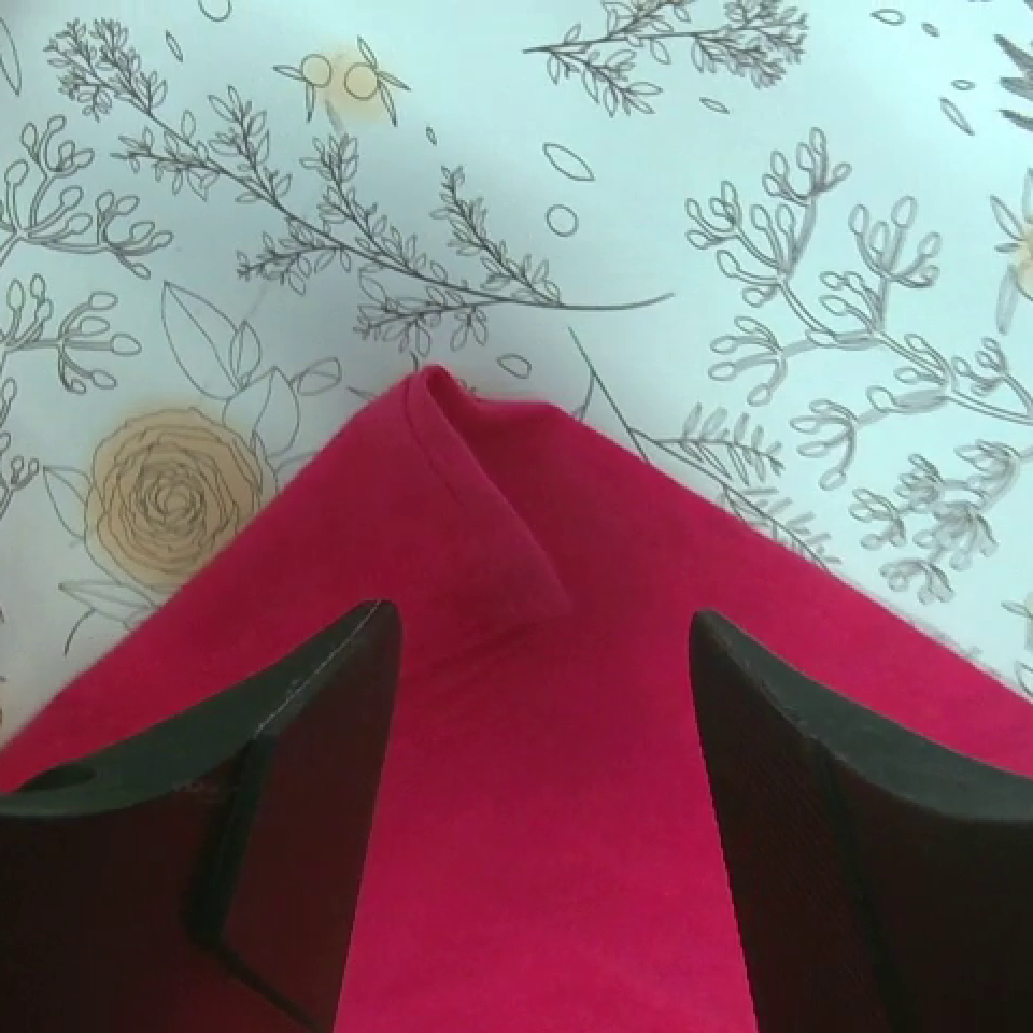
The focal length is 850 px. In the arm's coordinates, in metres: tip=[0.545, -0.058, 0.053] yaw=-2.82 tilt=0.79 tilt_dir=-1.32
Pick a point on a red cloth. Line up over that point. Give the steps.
Red cloth: pixel (545, 894)
Where the gripper would land: (530, 599)
Gap right in the image ≈ 0.003 m
Gap up in the image ≈ -0.066 m
Image right, in the arm's axes = (cos(yaw), sin(yaw)) = (cos(-2.82), sin(-2.82)) = (-0.949, -0.316)
Image up, in the arm's axes = (-sin(yaw), cos(yaw)) = (0.316, -0.949)
Move = gap right × image right + gap up × image up = 0.003 × (-0.949, -0.316) + (-0.066) × (0.316, -0.949) = (-0.024, 0.062) m
New position = tip + move = (0.545, -0.058) + (-0.024, 0.062) = (0.521, 0.004) m
Length of the move = √((-0.024)² + 0.062²) = 0.066 m
Lined up before moving (within 0.02 m)? 0.066 ≥ 0.02, so no
